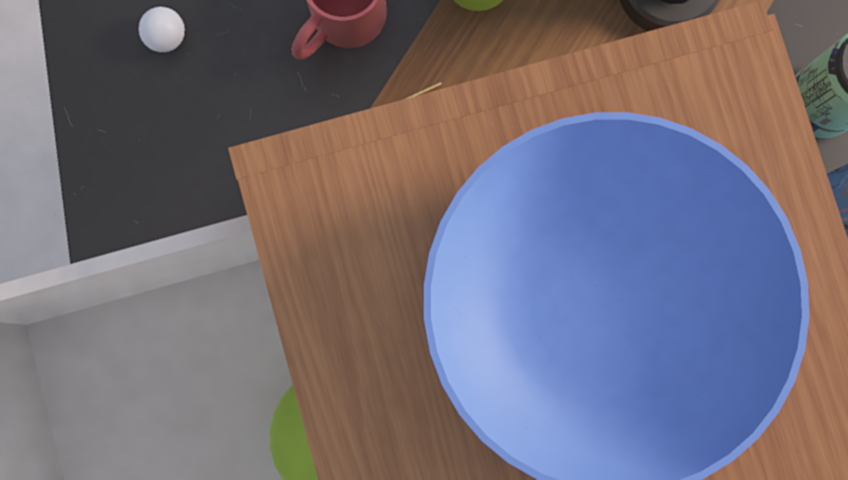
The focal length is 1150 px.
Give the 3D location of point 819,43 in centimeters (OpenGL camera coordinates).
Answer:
(36.3, 18.0, -105.6)

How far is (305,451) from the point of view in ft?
1.981

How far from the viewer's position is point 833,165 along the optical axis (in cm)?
104.3

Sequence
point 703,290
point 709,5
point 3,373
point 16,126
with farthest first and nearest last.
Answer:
point 16,126 > point 709,5 > point 3,373 > point 703,290

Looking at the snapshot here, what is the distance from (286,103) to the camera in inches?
41.36

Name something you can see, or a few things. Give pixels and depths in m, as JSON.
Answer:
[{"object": "ball", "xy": [161, 29], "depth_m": 1.019}, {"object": "mug", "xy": [340, 27], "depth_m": 0.993}]

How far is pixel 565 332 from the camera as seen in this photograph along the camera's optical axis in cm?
51.6

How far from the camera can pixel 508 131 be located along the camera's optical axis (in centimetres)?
53.0

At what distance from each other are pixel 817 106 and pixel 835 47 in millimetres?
61

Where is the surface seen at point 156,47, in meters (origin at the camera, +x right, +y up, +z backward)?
(-0.239, 0.172, -1.029)

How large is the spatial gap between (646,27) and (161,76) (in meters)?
0.444

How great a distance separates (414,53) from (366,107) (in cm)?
6.6

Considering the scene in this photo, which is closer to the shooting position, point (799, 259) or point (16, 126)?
point (799, 259)

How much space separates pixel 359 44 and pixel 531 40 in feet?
0.517

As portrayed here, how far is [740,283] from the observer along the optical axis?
0.508 meters

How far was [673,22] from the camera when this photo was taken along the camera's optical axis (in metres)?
1.022

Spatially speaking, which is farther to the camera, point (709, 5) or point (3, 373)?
point (709, 5)

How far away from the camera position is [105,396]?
2.221ft
